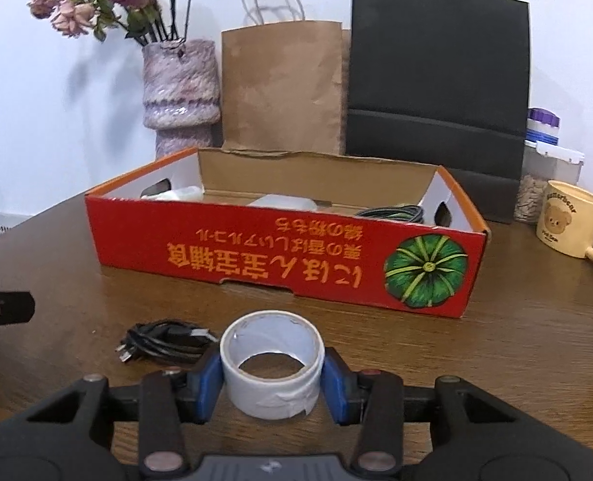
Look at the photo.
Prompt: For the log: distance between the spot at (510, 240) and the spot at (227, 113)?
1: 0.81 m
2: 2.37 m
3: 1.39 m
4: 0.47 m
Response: 4: 0.47 m

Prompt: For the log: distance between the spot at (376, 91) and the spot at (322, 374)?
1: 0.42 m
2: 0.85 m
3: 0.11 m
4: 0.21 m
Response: 1: 0.42 m

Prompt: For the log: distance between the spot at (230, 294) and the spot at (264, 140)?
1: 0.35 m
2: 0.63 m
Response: 1: 0.35 m

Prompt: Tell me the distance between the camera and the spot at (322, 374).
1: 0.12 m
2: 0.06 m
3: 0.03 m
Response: 1: 0.12 m

